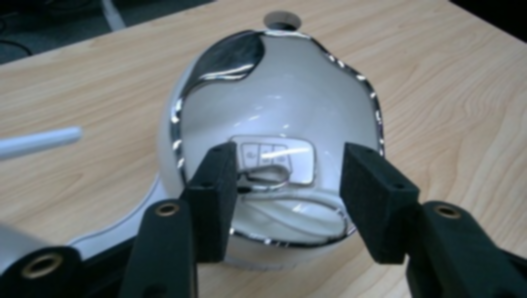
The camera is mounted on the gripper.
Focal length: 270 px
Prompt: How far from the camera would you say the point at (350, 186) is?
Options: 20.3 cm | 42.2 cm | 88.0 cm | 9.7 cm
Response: 9.7 cm

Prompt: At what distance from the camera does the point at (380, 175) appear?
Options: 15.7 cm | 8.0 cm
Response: 8.0 cm

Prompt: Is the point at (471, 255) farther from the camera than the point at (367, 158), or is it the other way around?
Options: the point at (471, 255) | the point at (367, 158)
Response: the point at (367, 158)

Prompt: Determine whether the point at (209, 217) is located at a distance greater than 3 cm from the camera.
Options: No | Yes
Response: Yes

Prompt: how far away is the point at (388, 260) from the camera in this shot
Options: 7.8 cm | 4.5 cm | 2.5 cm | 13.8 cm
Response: 7.8 cm

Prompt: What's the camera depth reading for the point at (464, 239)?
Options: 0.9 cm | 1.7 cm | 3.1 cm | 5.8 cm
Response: 5.8 cm

